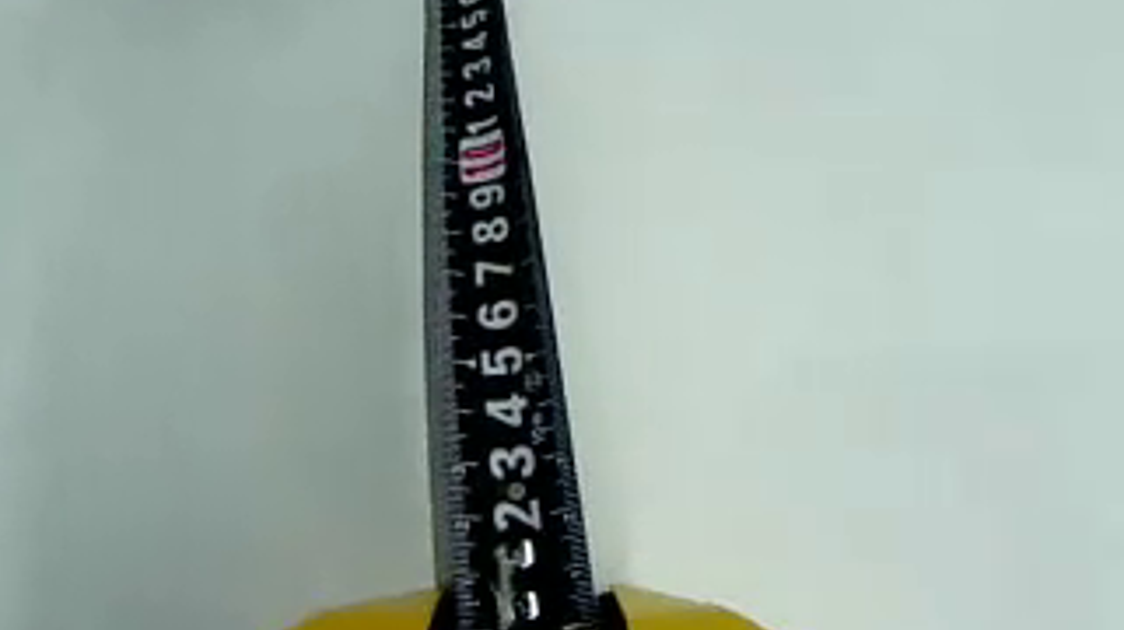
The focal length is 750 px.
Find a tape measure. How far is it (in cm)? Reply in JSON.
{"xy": [505, 491], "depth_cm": 12.5}
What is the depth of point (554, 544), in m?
0.119
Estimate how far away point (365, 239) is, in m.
0.170
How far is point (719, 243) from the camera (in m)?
0.168
